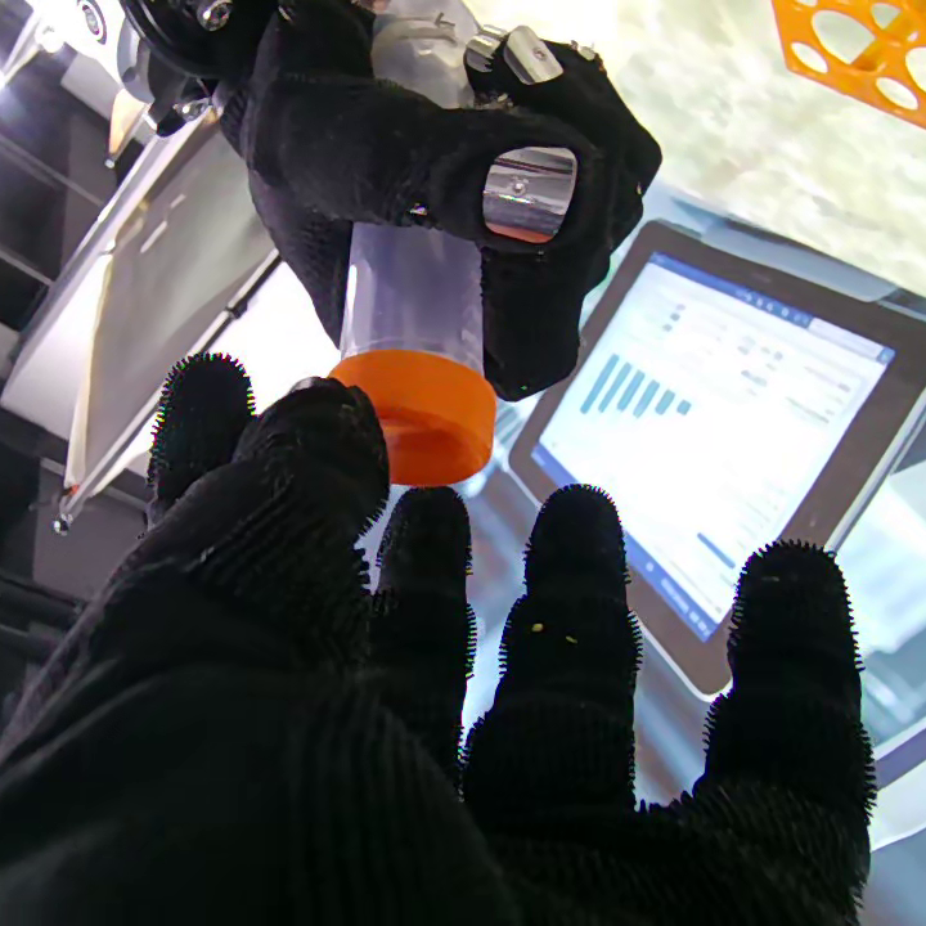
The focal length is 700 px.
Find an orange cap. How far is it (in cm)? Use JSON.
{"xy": [430, 394], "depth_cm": 14.0}
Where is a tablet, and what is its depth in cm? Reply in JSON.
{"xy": [745, 400], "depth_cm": 71.5}
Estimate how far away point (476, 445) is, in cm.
14.3
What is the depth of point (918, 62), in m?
0.228
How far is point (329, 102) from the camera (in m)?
0.140
